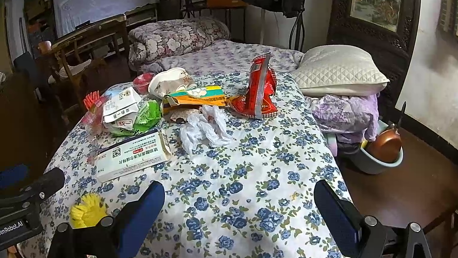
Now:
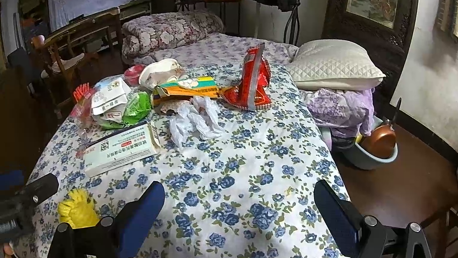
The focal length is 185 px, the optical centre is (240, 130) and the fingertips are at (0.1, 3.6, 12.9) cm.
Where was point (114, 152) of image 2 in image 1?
[125, 159]
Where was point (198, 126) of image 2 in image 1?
[207, 134]
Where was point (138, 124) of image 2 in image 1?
[149, 132]
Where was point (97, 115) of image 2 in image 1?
[109, 123]
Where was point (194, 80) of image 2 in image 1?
[203, 89]
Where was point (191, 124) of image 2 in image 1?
[200, 132]
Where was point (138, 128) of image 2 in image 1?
[149, 136]
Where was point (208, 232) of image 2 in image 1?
[217, 234]
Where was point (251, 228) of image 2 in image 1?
[258, 231]
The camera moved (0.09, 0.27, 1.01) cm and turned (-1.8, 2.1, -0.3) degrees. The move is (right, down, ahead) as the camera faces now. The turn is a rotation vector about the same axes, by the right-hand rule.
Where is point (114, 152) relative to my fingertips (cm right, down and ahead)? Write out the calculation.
Same point in image 1: (125, 159)
Lens distortion: too large to triangulate
Estimated depth ≈ 18.4 cm
Right of the camera ≈ -15.2 cm
Down from the camera ≈ 2.6 cm
From the fingertips = (right, down, depth) - fingertips = (-15.2, 2.6, 18.4) - (0.1, 3.6, 12.9) = (-15.3, -1.0, 5.5) cm
Would closing now pinch that exact spot? no
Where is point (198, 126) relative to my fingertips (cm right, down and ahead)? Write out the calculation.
Same point in image 1: (207, 134)
Lens distortion: small
Without the rotation = (207, 134) rotated by (1.8, -2.1, 0.3) degrees = (200, 128)
Disparity in x = 200 - 198 = 2 px, too small to triangulate
Estimated depth ≈ 22.3 cm
Right of the camera = (x - centre x) · depth / focal length = (198 - 240) · 22.3 / 185 = -5.1 cm
Down from the camera = (y - centre y) · depth / focal length = (126 - 130) · 22.3 / 185 = -0.5 cm
From the fingertips = (right, down, depth) - fingertips = (-5.1, -0.5, 22.3) - (0.1, 3.6, 12.9) = (-5.2, -4.1, 9.4) cm
Would closing now pinch that exact spot? no
